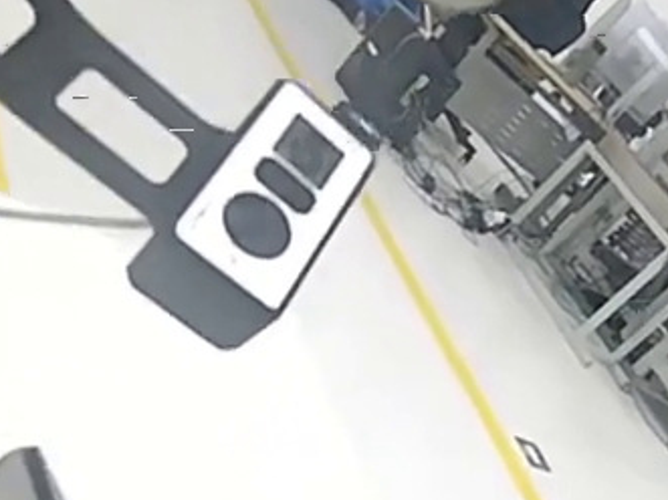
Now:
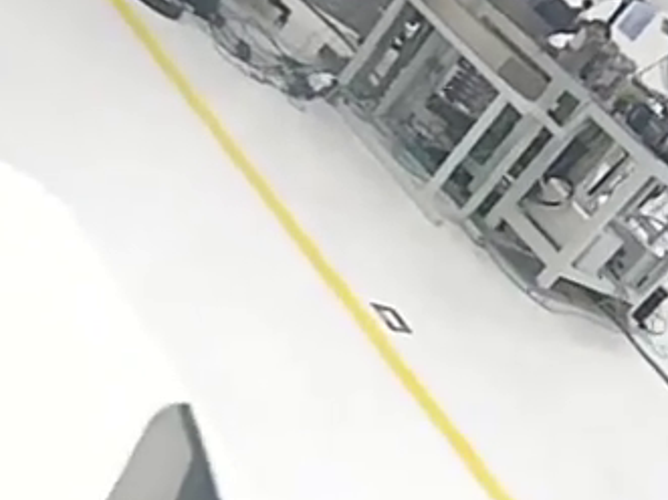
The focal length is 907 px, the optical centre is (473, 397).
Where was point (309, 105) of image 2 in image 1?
[481, 239]
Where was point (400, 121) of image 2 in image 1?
[563, 263]
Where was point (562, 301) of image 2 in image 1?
out of view
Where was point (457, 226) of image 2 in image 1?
[605, 370]
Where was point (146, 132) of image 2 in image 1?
[330, 247]
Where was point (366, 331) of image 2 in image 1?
[506, 461]
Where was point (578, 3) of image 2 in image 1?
out of view
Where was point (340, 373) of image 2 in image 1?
out of view
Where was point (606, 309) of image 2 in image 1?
out of view
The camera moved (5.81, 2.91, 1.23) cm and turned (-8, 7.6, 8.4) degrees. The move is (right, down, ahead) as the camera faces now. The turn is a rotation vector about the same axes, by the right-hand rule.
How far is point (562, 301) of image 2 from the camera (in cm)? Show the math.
In image 1: out of view, so can't triangulate
Estimated depth ≈ 434.6 cm
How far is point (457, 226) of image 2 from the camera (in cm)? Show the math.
In image 1: (605, 370)
Lens distortion: small
With the camera's turn undone = (605, 370) rotated by (8, -7.6, -8.4) degrees = (470, 233)
Shift in x = 470 − 457 = 13 px
Pixels from centre = 470 − 473 = -3 px
Depth = (focal length × move right − pixels from centre × move ahead) ÷ shift = (907 × 5.81 − (-3) × 1.23) ÷ 13 = (5269.67 − (-3.69)) ÷ 13 = 5273.36 ÷ 13 = 405.6 cm
